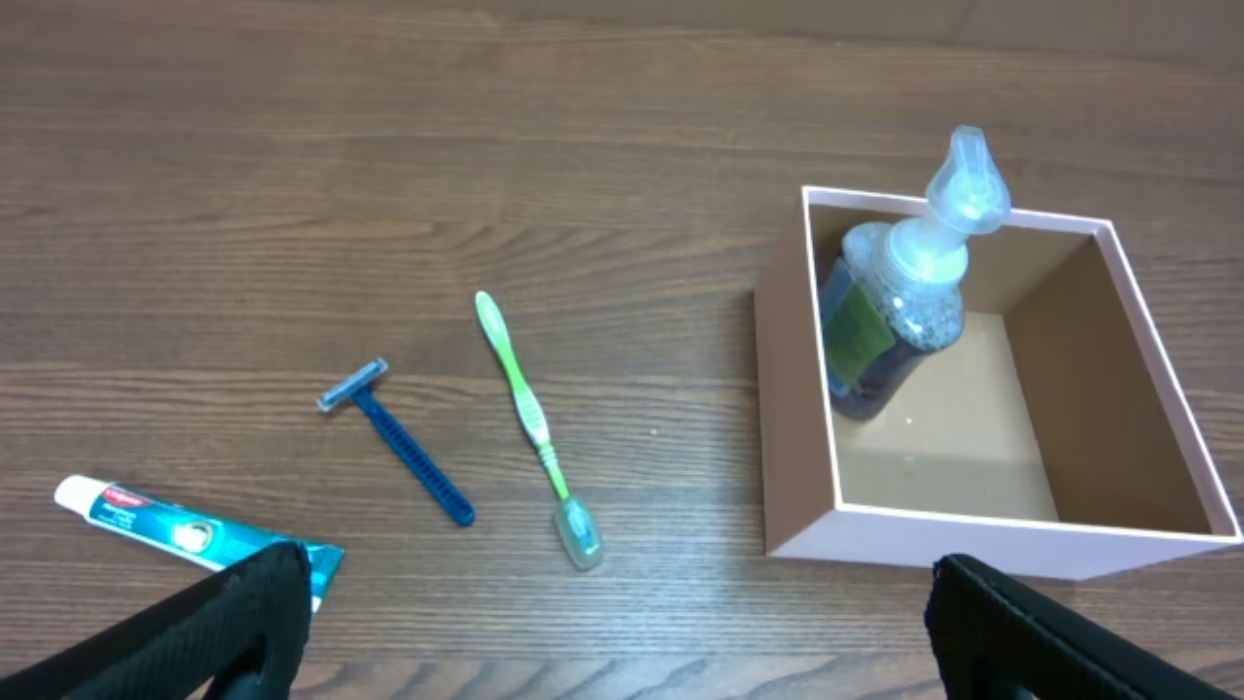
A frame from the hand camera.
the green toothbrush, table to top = 2.3 centimeters
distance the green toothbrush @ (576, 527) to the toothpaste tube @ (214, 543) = 18.2 centimeters
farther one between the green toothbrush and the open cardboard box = the open cardboard box
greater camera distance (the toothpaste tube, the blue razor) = the blue razor
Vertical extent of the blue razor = 1.7 centimeters
